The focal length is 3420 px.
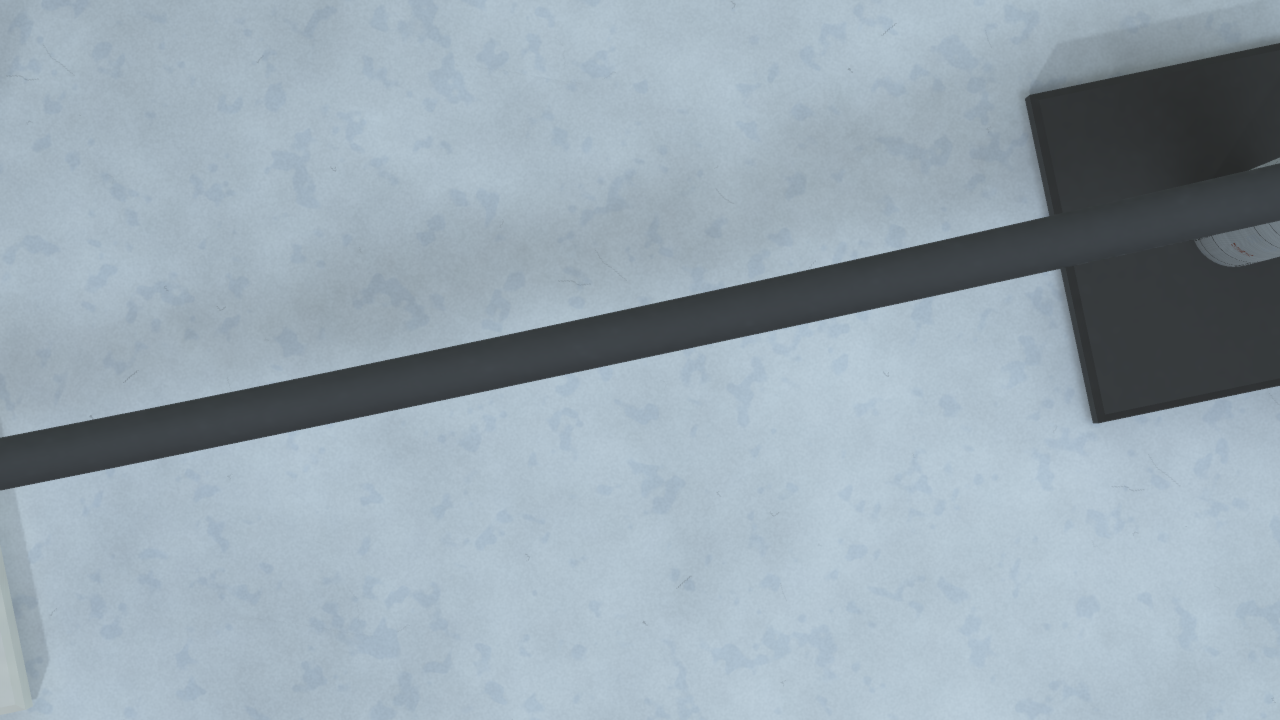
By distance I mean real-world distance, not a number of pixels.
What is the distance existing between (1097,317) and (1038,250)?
185 mm

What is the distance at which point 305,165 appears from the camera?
92.1cm

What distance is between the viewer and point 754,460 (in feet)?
3.017

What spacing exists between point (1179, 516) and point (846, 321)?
4.08 inches

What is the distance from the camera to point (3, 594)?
0.908 metres

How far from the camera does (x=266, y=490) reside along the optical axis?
3.017 ft

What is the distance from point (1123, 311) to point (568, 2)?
17.0 cm

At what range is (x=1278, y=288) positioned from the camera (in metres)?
0.905

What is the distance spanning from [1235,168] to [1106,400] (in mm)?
70

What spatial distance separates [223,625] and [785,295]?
240 millimetres

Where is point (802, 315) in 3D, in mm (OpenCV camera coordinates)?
(36, -10, 748)

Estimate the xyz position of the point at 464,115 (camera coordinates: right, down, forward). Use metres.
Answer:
(-0.047, -0.066, 0.921)

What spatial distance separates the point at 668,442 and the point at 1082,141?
0.136 m

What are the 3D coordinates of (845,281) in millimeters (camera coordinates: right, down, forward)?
(45, -17, 743)

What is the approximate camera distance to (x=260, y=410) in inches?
29.98

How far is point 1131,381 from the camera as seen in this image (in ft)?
2.968

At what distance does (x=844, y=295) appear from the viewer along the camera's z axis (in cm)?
74.3

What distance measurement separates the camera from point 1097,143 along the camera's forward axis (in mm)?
906
